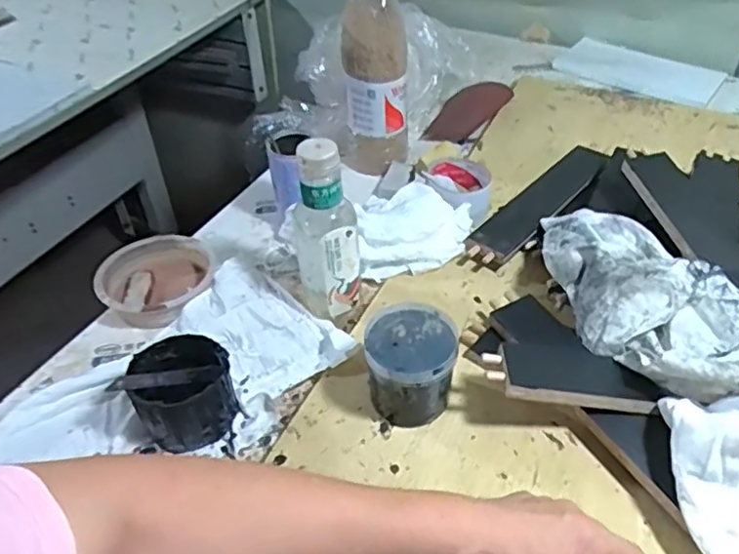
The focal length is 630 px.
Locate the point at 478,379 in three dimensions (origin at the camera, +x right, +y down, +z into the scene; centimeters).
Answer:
(10.8, 10.2, 61.8)

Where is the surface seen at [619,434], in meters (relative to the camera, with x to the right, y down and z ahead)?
(0.219, 0.139, 0.540)

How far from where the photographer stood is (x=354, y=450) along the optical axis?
0.568 meters

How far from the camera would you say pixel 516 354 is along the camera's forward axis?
56.4cm

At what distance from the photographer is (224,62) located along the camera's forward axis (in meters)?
1.437

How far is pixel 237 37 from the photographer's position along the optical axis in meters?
1.453

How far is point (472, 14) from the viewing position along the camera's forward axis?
126.9cm

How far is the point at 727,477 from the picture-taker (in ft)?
1.498

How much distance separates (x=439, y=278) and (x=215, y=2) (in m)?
1.126

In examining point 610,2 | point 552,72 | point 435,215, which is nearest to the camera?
point 435,215

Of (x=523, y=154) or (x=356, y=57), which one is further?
(x=523, y=154)

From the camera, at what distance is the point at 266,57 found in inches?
61.03

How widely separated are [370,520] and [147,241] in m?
0.481

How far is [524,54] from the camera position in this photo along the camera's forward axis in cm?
127.7

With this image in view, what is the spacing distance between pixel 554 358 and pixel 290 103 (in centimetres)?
60.5

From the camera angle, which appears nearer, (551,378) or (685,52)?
(551,378)

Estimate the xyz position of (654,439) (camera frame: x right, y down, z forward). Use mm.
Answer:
(246, 140, 528)

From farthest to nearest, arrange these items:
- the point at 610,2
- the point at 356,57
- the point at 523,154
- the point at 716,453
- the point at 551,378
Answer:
the point at 610,2 > the point at 523,154 > the point at 356,57 > the point at 551,378 > the point at 716,453

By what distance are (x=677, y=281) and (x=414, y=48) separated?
0.607m

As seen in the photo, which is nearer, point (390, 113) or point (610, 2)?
point (390, 113)

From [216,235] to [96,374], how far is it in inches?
9.87

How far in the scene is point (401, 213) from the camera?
779 millimetres

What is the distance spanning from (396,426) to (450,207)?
0.292 metres
